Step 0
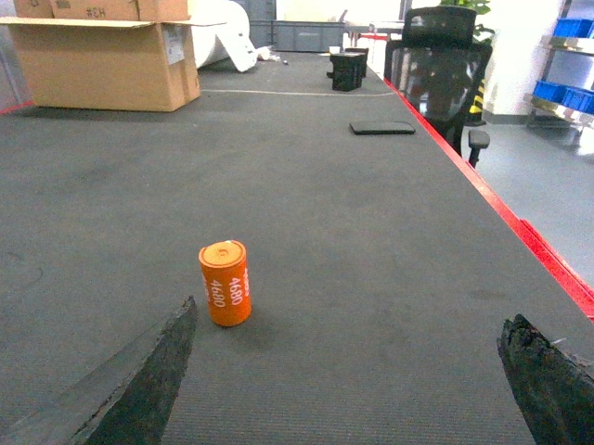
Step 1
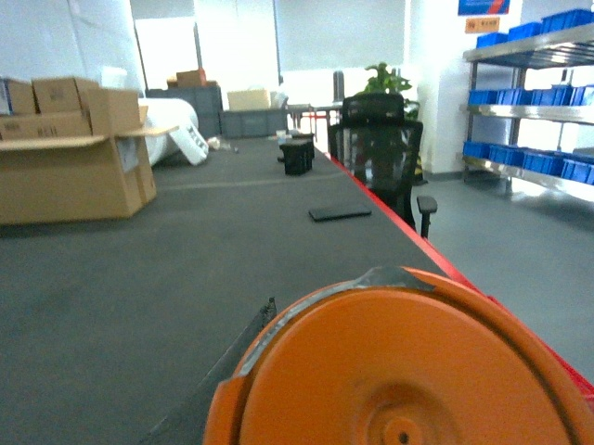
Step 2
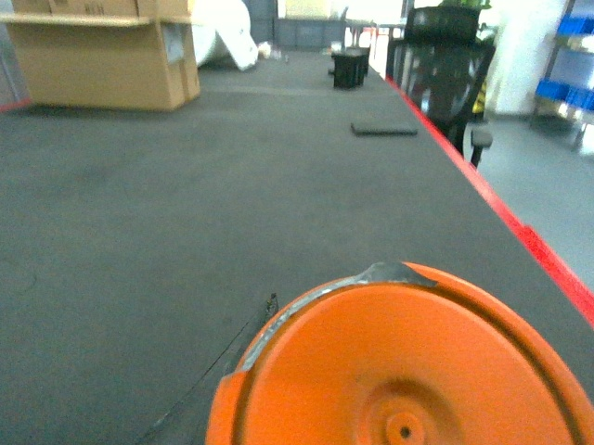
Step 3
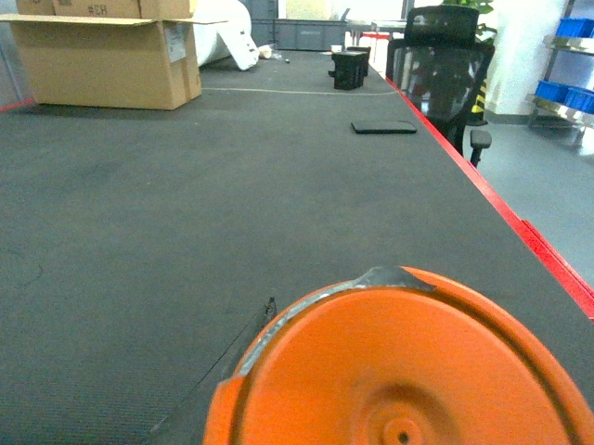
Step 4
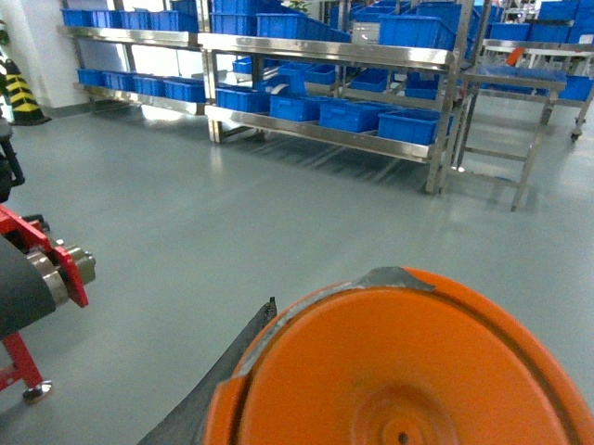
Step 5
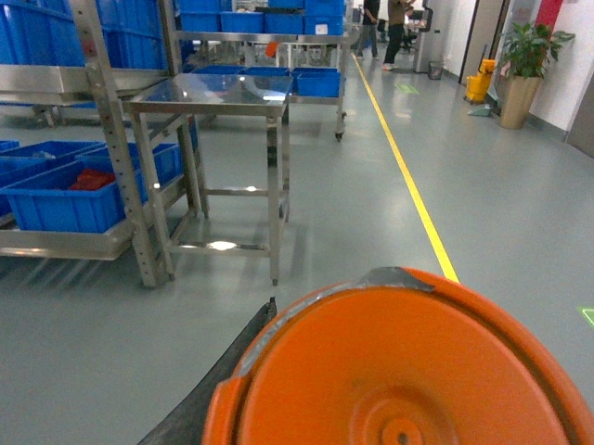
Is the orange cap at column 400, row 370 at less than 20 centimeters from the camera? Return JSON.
{"result": true}
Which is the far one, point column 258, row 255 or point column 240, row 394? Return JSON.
{"result": "point column 258, row 255"}
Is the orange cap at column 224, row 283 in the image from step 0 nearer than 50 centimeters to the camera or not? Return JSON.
{"result": true}
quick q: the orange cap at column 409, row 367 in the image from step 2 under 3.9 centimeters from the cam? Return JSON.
{"result": false}
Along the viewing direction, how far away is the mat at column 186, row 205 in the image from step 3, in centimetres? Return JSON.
{"result_cm": 61.5}
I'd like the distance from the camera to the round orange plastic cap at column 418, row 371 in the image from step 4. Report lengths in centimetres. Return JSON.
{"result_cm": 9.0}
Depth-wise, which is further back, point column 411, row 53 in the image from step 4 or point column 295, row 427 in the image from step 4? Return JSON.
{"result": "point column 411, row 53 in the image from step 4"}
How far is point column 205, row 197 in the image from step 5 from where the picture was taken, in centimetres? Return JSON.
{"result_cm": 209.0}
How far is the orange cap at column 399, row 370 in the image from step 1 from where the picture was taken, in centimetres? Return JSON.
{"result_cm": 7.7}
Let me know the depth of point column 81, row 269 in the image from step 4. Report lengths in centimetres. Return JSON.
{"result_cm": 53.0}
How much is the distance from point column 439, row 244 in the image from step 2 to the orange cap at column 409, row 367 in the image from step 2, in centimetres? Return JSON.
{"result_cm": 49.5}
